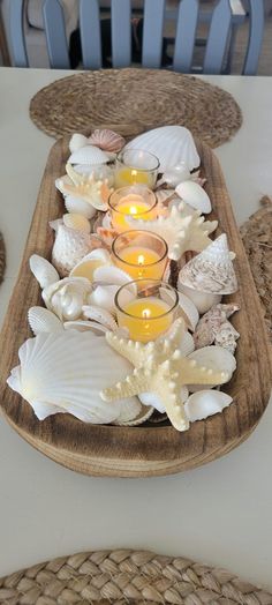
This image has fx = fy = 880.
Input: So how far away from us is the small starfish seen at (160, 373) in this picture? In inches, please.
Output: 31.3 in.
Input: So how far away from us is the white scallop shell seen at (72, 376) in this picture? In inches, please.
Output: 31.8 in.
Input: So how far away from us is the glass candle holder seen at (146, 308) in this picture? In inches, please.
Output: 34.8 in.
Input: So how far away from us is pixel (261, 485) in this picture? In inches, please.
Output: 33.6 in.
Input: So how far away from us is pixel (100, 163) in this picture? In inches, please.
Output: 43.9 in.
